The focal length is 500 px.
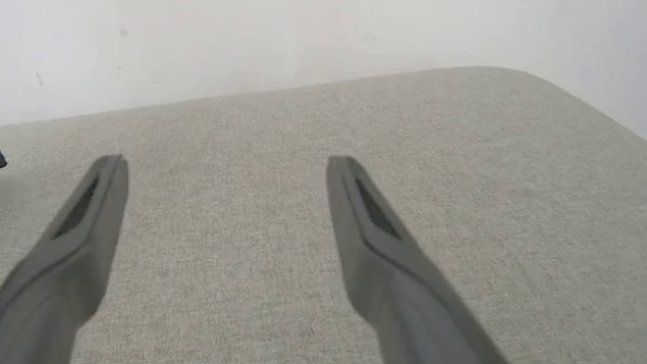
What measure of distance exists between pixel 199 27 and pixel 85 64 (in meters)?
0.15

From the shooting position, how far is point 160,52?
23.25 inches

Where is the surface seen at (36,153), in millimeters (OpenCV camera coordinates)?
(-244, -21, 394)

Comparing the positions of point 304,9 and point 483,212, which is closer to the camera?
point 483,212

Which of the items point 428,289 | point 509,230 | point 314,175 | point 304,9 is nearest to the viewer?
point 428,289

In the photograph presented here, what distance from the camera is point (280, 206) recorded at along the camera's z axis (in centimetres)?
32.7

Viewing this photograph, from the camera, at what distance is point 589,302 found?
0.28 m

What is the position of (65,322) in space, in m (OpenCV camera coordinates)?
(-0.039, 0.021, 0.073)

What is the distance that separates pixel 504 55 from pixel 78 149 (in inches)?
21.45

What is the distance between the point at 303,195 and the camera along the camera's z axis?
33.9 centimetres

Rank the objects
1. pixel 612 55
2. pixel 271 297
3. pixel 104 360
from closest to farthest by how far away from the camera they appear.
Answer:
pixel 104 360, pixel 271 297, pixel 612 55

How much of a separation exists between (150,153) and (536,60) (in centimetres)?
54.0

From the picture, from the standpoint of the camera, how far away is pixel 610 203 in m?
0.35

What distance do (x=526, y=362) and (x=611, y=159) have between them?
0.20 metres

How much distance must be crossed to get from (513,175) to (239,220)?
184 millimetres

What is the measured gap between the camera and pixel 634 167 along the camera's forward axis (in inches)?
15.03

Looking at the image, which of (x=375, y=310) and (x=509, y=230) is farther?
(x=509, y=230)

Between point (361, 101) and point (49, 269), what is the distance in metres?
0.41

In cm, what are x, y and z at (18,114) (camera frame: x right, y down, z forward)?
(-40.2, -8.4, 60.2)

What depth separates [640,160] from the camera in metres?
0.39

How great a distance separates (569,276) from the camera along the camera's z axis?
29.3cm

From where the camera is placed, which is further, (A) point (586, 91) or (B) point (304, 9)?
(A) point (586, 91)

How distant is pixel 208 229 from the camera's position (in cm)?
30.9
